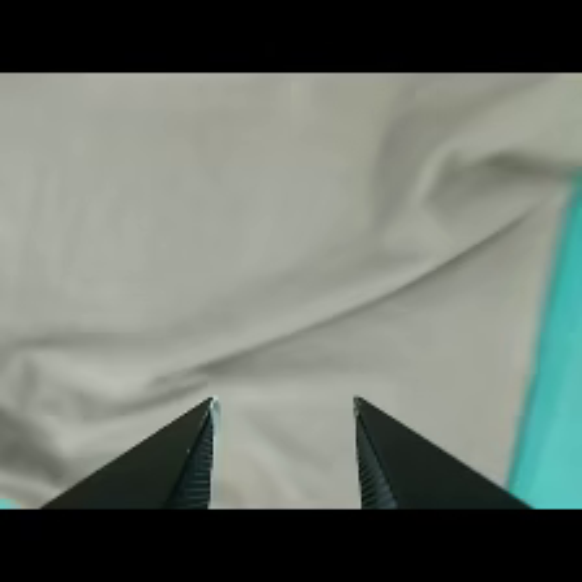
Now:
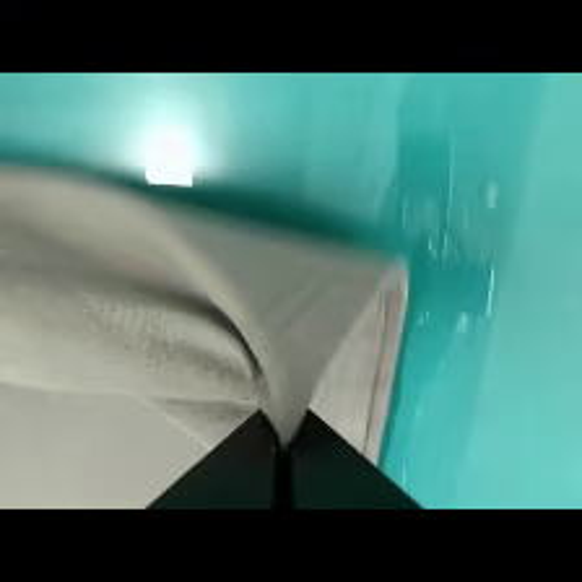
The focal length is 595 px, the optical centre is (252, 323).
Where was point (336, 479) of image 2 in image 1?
on the gripper
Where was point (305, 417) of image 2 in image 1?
on the gripper
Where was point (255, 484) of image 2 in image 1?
on the gripper
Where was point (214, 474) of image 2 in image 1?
on the gripper
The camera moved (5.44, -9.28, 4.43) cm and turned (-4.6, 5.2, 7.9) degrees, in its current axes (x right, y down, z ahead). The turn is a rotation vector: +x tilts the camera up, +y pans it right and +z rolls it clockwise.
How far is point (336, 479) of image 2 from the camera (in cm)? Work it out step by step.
Same point in image 1: it moves with the camera, so can't triangulate
Depth ≈ 11.5 cm
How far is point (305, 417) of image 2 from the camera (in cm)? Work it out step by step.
Same point in image 1: it moves with the camera, so can't triangulate
Depth ≈ 15.0 cm
